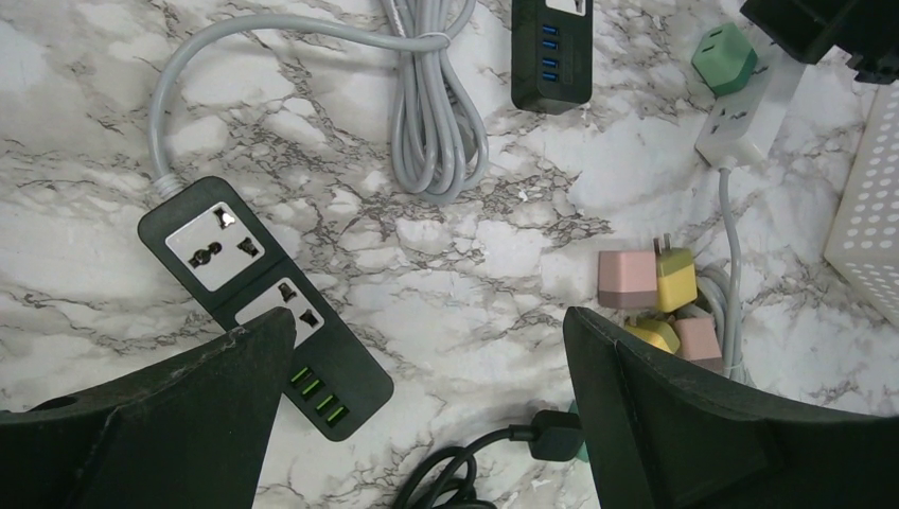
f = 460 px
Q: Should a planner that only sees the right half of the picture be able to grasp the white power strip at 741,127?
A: Yes
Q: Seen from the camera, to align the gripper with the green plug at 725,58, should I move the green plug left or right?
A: Left
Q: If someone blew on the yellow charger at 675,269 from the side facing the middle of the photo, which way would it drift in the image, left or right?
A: Right
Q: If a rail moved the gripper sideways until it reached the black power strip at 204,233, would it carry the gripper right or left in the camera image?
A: Left
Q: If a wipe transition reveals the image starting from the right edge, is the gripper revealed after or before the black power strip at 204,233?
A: Before
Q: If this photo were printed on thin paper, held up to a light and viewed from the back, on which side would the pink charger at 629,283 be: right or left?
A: Left
